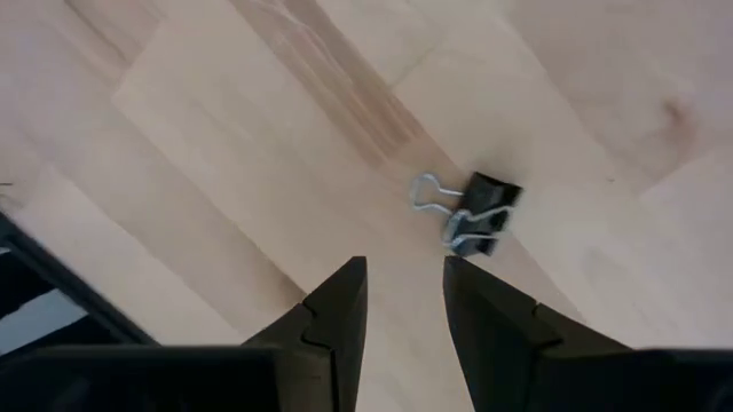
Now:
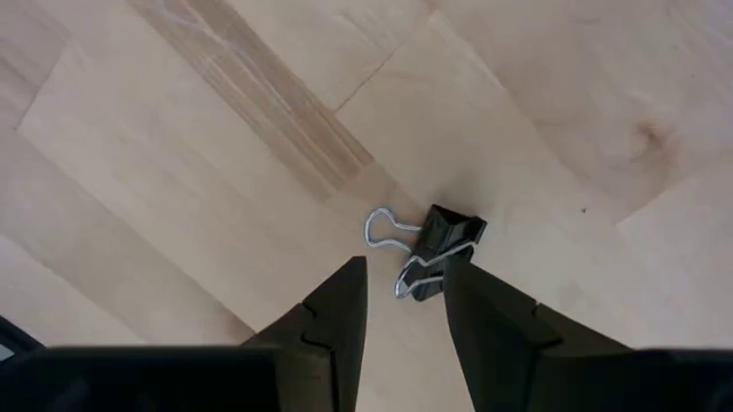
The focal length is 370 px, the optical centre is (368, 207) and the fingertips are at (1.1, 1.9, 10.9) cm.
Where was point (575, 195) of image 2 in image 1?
[603, 166]
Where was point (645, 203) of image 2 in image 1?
[667, 174]
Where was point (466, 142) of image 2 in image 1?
[507, 116]
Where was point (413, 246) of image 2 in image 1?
[454, 209]
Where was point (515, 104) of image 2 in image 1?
[553, 84]
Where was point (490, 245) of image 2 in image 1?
[524, 210]
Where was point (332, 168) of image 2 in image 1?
[385, 138]
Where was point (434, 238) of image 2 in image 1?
[476, 200]
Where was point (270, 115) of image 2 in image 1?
[333, 88]
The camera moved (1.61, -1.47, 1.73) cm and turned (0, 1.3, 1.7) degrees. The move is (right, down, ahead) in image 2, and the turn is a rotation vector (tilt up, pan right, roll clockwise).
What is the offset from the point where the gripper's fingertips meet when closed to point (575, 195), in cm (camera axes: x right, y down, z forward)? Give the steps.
Same point in image 1: (603, 166)
Lens distortion: small
With the camera's turn undone = (603, 166) rotated by (0, -1.3, -1.7) degrees = (590, 160)
Parallax in y = 160 − 195 = -35 px
Pixels from centre = 160 − 207 = -47 px
Depth = (focal length × move down − pixels from centre × move ahead) ÷ parallax = (370 × (-1.47) − (-47) × 1.73) ÷ (-35) = (-543.9 − (-81.31)) ÷ (-35) = -462.59 ÷ (-35) = 13.2 cm
Right of the camera = (x − centre x) × depth ÷ focal length = (575 − 368) × 13.2 ÷ 370 = 7.4 cm
Down from the camera = (y − centre y) × depth ÷ focal length = (195 − 207) × 13.2 ÷ 370 = -0.4 cm
From the fingertips = (right, down, depth) − fingertips = (7.4, -0.4, 13.2) − (1.1, 1.9, 10.9) = (6.3, -2.3, 2.3) cm
Between the fingers? no
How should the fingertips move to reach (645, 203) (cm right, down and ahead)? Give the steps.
Same point in image 1: (667, 174)
Lens distortion: small
With the camera's turn undone = (667, 174) rotated by (0, -1.3, -1.7) degrees = (652, 166)
Parallax in y = 166 − 203 = -37 px
Pixels from centre = 166 − 207 = -41 px
Depth = (focal length × move down − pixels from centre × move ahead) ÷ parallax = (370 × (-1.47) − (-41) × 1.73) ÷ (-37) = (-543.9 − (-70.93)) ÷ (-37) = -472.97 ÷ (-37) = 12.8 cm
Right of the camera = (x − centre x) × depth ÷ focal length = (645 − 368) × 12.8 ÷ 370 = 9.6 cm
Down from the camera = (y − centre y) × depth ÷ focal length = (203 − 207) × 12.8 ÷ 370 = -0.1 cm
From the fingertips = (right, down, depth) − fingertips = (9.6, -0.1, 12.8) − (1.1, 1.9, 10.9) = (8.5, -2.0, 1.9) cm
Between the fingers? no
